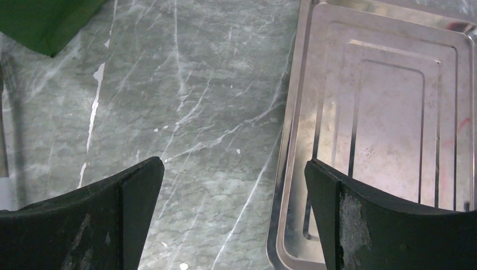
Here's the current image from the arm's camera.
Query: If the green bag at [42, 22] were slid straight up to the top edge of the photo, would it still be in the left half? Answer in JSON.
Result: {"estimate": "yes"}
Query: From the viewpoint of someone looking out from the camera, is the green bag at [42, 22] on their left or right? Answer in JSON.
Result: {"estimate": "left"}
